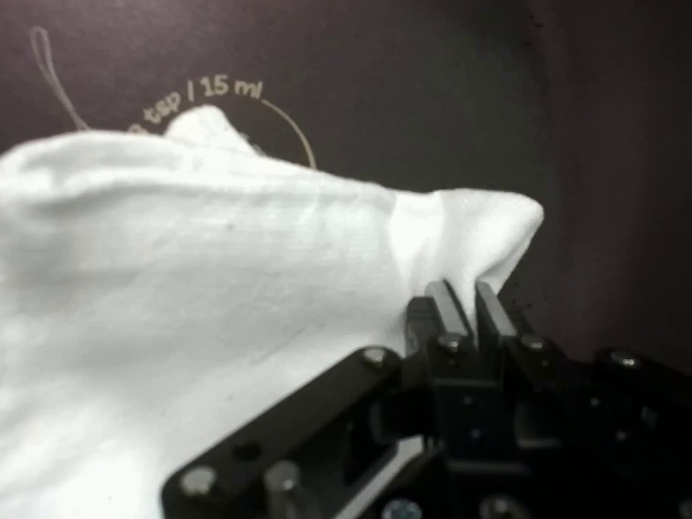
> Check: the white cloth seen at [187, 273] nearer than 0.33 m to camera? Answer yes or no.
Yes.
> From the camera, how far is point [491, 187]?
0.185 m.
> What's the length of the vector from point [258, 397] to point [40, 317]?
0.066 m.
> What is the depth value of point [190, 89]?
0.159 m.
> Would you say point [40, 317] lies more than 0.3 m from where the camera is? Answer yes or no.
No.
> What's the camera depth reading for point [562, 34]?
0.174 m.
